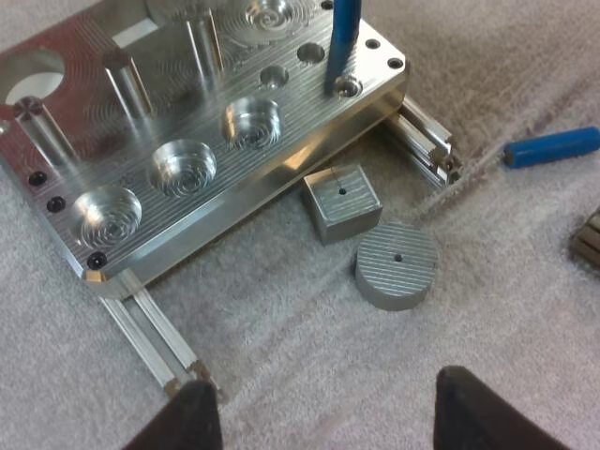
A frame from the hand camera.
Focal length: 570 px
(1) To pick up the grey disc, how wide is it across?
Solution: Around 47 mm
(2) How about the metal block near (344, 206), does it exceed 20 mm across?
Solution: Yes
